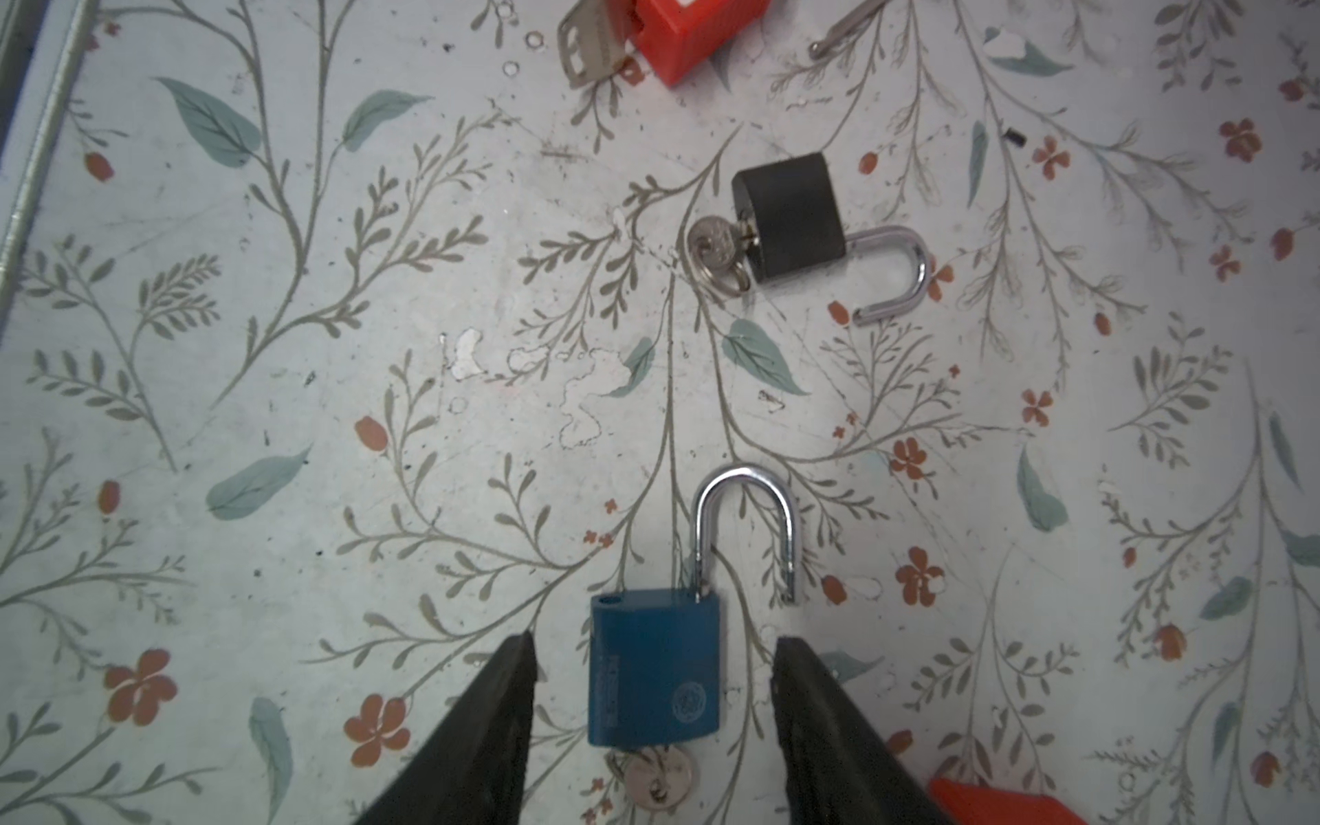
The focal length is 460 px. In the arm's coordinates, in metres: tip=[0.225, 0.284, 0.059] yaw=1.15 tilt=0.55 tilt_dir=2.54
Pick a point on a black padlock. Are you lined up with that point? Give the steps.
Black padlock: at (789, 210)
Where the gripper would land: (637, 605)
Error right in the picture ~ 0.046 m
Error up in the picture ~ 0.106 m
Picture right, in the arm's axes = (cos(yaw), sin(yaw)) = (cos(1.15), sin(1.15)) = (0.408, 0.913)
Picture up, in the arm's axes = (-sin(yaw), cos(yaw)) = (-0.913, 0.408)
Move = error right * picture right + error up * picture up = 0.046 * (0.408, 0.913) + 0.106 * (-0.913, 0.408) = (-0.078, 0.085) m
New position = tip + move = (0.225, 0.284) + (-0.078, 0.085) = (0.147, 0.369) m
Distance to move = sqrt((-0.078)**2 + 0.085**2) = 0.115 m
Lined up (within 0.02 m)? 0.115 >= 0.02, so no
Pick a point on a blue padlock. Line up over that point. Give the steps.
Blue padlock: at (654, 667)
Where the gripper would land: (637, 605)
Error right in the picture ~ 0.004 m
Error up in the picture ~ -0.016 m
Picture right, in the arm's axes = (cos(yaw), sin(yaw)) = (cos(1.15), sin(1.15)) = (0.408, 0.913)
Picture up, in the arm's axes = (-sin(yaw), cos(yaw)) = (-0.913, 0.408)
Move = error right * picture right + error up * picture up = 0.004 * (0.408, 0.913) + (-0.016) * (-0.913, 0.408) = (0.016, -0.003) m
New position = tip + move = (0.225, 0.284) + (0.016, -0.003) = (0.241, 0.281) m
Distance to move = sqrt(0.016**2 + (-0.003)**2) = 0.016 m
Already lined up (within 0.02 m)? 0.016 < 0.02, so yes
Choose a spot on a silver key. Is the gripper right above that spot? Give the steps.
Silver key: at (654, 779)
Where the gripper would land: (637, 605)
Error right in the picture ~ 0.006 m
Error up in the picture ~ -0.052 m
Picture right, in the arm's axes = (cos(yaw), sin(yaw)) = (cos(1.15), sin(1.15)) = (0.408, 0.913)
Picture up, in the arm's axes = (-sin(yaw), cos(yaw)) = (-0.913, 0.408)
Move = error right * picture right + error up * picture up = 0.006 * (0.408, 0.913) + (-0.052) * (-0.913, 0.408) = (0.050, -0.016) m
New position = tip + move = (0.225, 0.284) + (0.050, -0.016) = (0.275, 0.268) m
Distance to move = sqrt(0.050**2 + (-0.016)**2) = 0.052 m
Lined up (within 0.02 m)? 0.052 >= 0.02, so no
